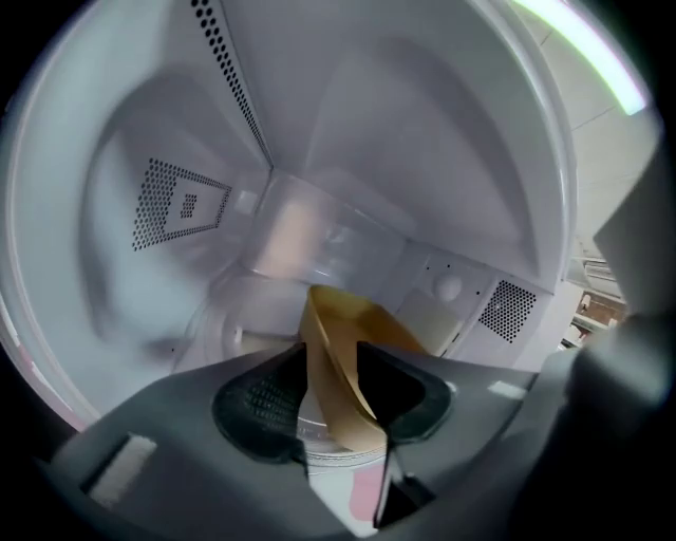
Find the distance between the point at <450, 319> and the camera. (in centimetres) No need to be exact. ~17 centimetres
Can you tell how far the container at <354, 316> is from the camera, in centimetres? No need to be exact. ~20 centimetres
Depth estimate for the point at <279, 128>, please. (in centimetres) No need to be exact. ~11 centimetres
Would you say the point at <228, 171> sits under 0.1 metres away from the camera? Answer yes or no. No
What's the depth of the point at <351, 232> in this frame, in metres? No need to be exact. ~0.28 metres
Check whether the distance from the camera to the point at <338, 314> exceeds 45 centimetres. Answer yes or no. No
